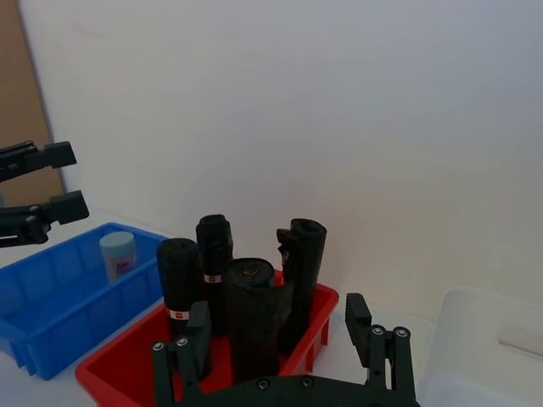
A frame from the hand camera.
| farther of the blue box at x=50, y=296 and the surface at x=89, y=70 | the surface at x=89, y=70 |
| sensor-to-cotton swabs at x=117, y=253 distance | 50.7 cm |
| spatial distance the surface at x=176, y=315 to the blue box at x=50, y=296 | 29.9 cm |
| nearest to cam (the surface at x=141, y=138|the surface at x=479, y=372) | the surface at x=479, y=372 |
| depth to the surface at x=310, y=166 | 49.3 cm |
